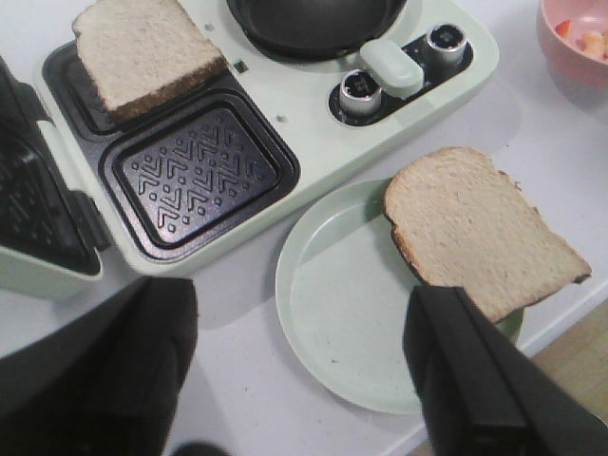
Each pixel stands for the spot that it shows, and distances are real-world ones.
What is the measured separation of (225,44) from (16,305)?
28.6 centimetres

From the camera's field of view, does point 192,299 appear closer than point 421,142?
Yes

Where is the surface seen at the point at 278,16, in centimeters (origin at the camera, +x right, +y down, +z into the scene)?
(-2.4, -17.8, 43.7)

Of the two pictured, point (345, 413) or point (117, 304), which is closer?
point (117, 304)

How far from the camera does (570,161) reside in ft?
1.362

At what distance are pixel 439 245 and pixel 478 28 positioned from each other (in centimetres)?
20.0

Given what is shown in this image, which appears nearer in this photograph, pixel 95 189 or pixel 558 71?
pixel 95 189

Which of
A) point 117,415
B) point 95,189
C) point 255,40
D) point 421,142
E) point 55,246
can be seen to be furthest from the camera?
point 421,142

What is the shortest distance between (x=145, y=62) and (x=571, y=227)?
384mm

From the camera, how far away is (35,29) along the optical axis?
0.527 m

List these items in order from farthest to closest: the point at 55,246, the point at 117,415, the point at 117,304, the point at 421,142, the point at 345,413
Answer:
the point at 421,142 > the point at 345,413 > the point at 55,246 > the point at 117,304 > the point at 117,415

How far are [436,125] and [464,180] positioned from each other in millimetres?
90

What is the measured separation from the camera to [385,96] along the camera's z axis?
381 millimetres

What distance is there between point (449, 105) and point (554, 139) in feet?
0.371

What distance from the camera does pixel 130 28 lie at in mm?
419

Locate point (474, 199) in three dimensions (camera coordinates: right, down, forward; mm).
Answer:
(132, -6, 364)

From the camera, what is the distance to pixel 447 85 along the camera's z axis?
15.21 inches

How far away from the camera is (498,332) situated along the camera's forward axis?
0.302 feet

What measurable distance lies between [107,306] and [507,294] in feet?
0.993

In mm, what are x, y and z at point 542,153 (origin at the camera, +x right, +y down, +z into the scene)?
(213, -48, 421)

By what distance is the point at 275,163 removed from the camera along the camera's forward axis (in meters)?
0.365

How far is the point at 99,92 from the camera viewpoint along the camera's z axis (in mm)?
389

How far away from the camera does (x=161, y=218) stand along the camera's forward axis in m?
0.353
